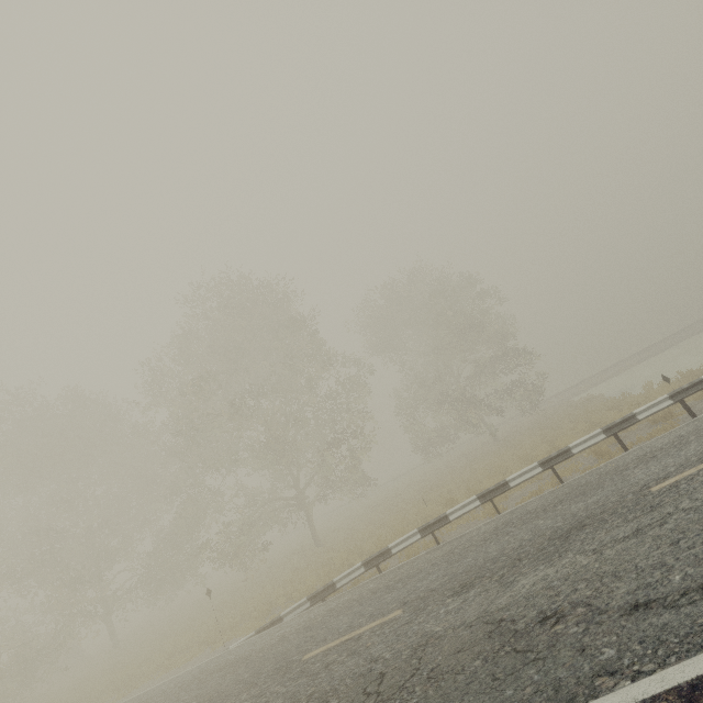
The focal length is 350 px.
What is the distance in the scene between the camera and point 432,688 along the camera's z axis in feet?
14.5

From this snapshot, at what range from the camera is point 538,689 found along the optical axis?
3.64 m

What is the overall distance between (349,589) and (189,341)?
17.8 meters

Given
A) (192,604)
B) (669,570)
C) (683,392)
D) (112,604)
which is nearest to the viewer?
(669,570)

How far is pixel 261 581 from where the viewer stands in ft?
65.1

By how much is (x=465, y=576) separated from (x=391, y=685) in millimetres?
2678

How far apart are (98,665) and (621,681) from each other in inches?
1116

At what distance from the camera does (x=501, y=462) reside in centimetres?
1709

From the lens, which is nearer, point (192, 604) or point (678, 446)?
point (678, 446)

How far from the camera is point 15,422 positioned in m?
22.9

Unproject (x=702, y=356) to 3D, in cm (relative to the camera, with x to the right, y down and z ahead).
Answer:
(2245, 32, 2248)

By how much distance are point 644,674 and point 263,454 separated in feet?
62.1

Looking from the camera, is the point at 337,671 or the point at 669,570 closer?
the point at 669,570

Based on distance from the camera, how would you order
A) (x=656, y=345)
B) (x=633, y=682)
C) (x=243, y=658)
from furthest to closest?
(x=656, y=345) → (x=243, y=658) → (x=633, y=682)

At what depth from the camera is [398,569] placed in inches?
385

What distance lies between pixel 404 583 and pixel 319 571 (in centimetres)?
790

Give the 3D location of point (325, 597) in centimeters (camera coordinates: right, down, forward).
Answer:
(-78, 745, 1067)

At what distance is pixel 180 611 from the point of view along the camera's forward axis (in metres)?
25.2

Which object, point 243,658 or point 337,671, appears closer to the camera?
point 337,671

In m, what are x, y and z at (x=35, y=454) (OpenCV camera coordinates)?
(-18.36, 5.97, 20.44)
